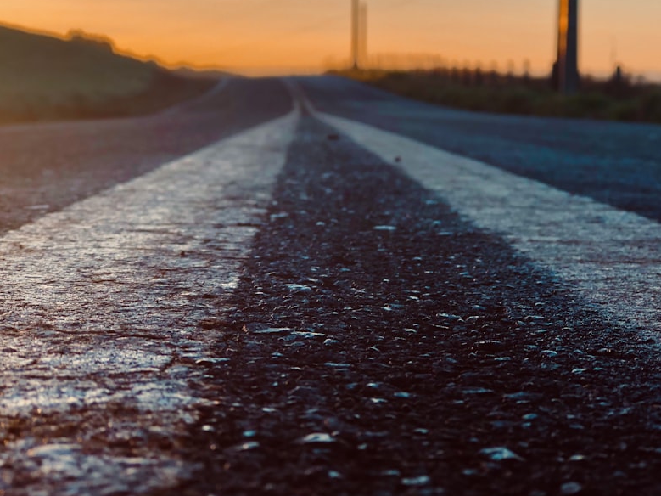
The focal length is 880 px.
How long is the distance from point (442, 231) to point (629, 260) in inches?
33.5

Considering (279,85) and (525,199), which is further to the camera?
(279,85)

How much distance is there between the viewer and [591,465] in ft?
3.97

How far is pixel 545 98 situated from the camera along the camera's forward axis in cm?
2659

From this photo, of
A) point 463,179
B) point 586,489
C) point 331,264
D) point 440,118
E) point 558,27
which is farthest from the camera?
point 558,27

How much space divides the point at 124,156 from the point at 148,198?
3.17m

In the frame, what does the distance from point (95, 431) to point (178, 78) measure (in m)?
61.6

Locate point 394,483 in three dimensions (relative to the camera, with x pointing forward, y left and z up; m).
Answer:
(1.14, -0.08, -0.30)

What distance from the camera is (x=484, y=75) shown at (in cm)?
4501

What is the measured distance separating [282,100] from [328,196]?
1093 inches

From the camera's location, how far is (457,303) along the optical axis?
7.37 ft

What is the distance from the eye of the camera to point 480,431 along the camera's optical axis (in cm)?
134

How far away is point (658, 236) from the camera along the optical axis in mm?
3353

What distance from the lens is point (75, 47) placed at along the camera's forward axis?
72794 mm

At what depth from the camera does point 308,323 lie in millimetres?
2018

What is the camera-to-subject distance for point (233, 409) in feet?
4.61

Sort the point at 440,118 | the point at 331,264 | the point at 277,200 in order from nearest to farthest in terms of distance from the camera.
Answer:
the point at 331,264, the point at 277,200, the point at 440,118

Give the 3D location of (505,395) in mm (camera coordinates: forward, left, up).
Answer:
(1519, -302, -254)

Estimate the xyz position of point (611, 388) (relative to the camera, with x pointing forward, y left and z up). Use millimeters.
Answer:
(1553, -498, -249)

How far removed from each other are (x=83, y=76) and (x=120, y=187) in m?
52.0

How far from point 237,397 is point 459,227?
7.46ft

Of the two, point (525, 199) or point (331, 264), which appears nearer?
point (331, 264)

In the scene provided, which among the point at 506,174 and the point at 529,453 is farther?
the point at 506,174
